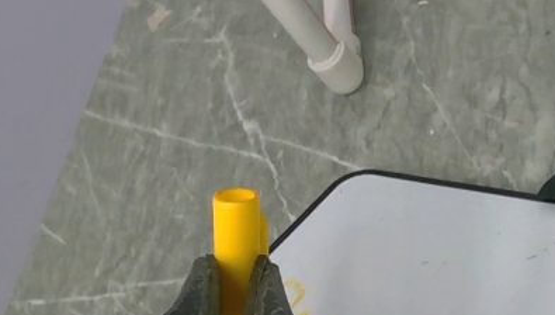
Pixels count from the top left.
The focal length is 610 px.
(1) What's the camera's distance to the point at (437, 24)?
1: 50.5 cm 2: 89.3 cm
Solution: 1
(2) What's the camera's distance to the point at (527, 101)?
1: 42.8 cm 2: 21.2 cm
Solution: 1
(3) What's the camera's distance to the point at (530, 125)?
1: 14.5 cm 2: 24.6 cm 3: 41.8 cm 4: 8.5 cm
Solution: 3
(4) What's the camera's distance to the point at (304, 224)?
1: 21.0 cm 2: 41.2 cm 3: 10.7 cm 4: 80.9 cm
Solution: 2
